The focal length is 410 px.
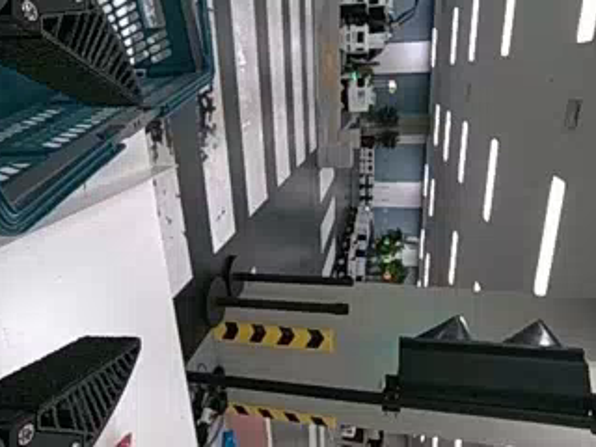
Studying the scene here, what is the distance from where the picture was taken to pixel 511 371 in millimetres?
1629

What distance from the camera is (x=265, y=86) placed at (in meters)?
3.653

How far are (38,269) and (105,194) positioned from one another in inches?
4.00

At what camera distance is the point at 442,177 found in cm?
1073.5

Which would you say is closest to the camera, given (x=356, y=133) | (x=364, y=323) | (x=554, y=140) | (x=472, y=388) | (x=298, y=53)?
(x=472, y=388)

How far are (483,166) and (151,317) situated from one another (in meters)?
6.989

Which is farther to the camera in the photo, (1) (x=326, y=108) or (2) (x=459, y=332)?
(1) (x=326, y=108)

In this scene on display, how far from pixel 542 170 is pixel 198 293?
372.1 cm

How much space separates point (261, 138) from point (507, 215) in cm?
354.9

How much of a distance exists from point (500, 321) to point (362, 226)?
8994 millimetres

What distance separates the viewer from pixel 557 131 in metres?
3.851

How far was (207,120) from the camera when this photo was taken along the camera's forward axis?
2517 mm

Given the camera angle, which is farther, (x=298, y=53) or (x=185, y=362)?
(x=298, y=53)

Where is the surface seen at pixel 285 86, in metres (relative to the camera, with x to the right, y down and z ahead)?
(-0.134, -1.503, 4.411)

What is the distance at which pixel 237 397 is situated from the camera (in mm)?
2825

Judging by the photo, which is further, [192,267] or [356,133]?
[356,133]

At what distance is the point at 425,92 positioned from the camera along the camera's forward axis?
13.250m

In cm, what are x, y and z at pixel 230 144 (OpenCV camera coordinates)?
(-48.5, -56.6, 287.2)

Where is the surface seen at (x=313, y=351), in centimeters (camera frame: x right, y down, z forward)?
(10.0, 81.6, 258.7)

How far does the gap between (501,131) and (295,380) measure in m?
4.764

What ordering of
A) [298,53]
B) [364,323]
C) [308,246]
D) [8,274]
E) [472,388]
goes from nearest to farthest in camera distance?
[8,274] → [472,388] → [364,323] → [298,53] → [308,246]

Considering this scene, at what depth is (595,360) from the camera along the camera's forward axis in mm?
2231

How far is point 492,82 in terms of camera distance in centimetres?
623.3
